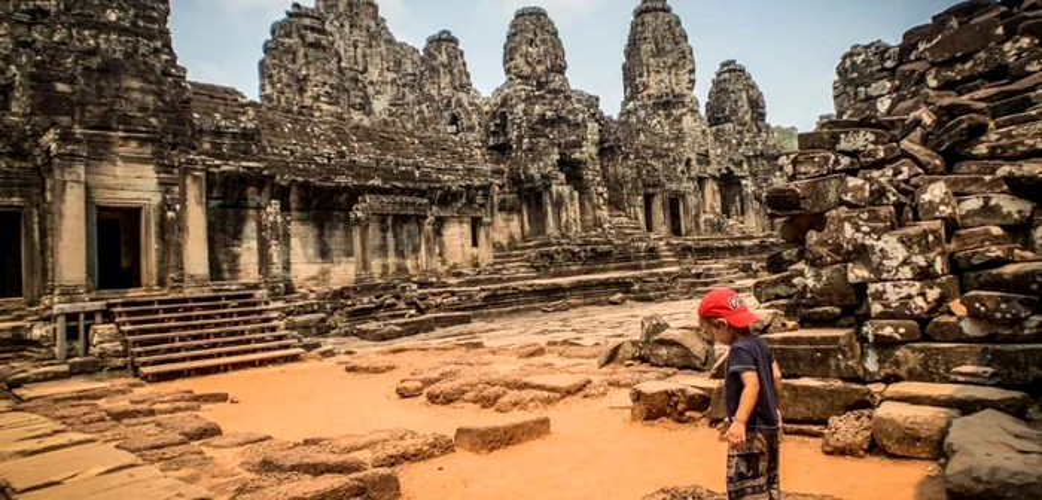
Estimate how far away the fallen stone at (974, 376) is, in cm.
423.4
